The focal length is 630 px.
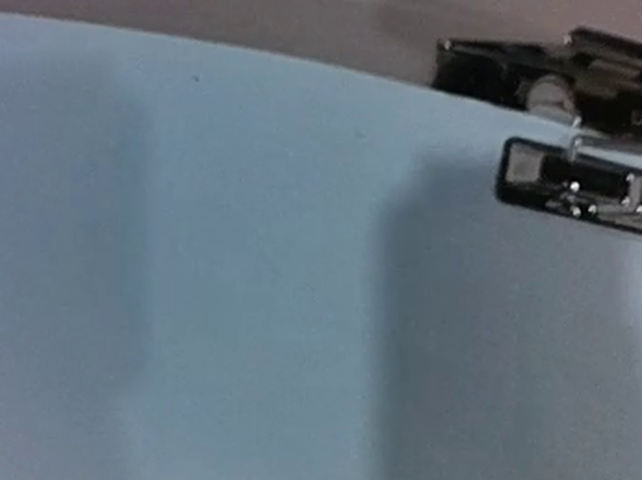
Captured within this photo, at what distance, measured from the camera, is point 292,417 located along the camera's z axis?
9.7 centimetres

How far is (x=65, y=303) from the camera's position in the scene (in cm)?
10.4

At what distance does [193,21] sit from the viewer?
0.108 metres

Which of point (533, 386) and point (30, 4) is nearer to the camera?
point (533, 386)

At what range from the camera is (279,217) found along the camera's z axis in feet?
0.329

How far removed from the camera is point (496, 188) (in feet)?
0.316

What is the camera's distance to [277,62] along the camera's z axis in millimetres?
104

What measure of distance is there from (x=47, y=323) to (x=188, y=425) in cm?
3.2

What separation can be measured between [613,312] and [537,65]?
4.2 centimetres

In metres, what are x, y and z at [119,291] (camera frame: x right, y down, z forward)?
(-0.034, 0.009, 0.103)

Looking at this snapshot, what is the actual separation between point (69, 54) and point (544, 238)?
9.0 cm

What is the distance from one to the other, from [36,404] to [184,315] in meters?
0.034

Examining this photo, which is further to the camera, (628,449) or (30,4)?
(30,4)

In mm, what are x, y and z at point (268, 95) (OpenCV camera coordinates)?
(-9, -24, 103)

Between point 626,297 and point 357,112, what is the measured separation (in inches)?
2.07

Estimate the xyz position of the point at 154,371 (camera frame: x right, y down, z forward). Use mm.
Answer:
(-28, 22, 101)

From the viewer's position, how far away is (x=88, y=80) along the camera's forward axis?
107 mm

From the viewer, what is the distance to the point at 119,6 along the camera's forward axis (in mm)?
111

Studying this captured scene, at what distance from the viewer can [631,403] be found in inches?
3.60

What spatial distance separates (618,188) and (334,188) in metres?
0.046
